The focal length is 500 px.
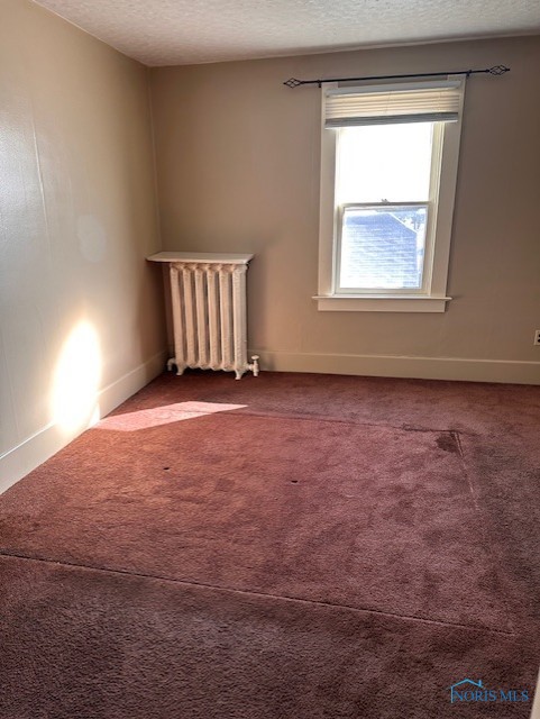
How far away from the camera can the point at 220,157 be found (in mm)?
3771

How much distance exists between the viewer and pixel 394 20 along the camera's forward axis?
9.31 feet

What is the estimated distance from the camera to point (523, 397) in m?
3.54

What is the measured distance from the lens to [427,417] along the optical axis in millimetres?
3244

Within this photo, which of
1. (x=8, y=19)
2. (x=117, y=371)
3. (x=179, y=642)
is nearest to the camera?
(x=179, y=642)

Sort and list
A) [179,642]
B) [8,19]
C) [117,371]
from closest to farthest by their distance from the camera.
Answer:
[179,642]
[8,19]
[117,371]

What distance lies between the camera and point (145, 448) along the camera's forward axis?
2861 millimetres

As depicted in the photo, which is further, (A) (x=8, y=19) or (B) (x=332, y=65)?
(B) (x=332, y=65)

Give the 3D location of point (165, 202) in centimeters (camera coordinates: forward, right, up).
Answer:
(396, -83, 124)

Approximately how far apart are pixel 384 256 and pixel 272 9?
1.77 metres

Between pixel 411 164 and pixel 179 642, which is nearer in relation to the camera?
pixel 179 642

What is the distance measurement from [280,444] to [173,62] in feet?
9.15

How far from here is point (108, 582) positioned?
1.85 m

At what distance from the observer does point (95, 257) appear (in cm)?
316

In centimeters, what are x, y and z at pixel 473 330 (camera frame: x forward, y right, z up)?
(377, 153, 22)

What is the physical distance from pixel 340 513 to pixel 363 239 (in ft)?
7.26

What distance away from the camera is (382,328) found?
3896 millimetres

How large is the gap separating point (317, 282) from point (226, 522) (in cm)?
222

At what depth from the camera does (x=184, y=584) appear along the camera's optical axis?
6.02 feet

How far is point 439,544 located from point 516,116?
112 inches

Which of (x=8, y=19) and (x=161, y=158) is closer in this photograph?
(x=8, y=19)

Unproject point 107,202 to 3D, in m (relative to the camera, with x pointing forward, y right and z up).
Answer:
(3.25, -1.06, 1.02)

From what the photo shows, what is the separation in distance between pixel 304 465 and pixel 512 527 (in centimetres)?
101
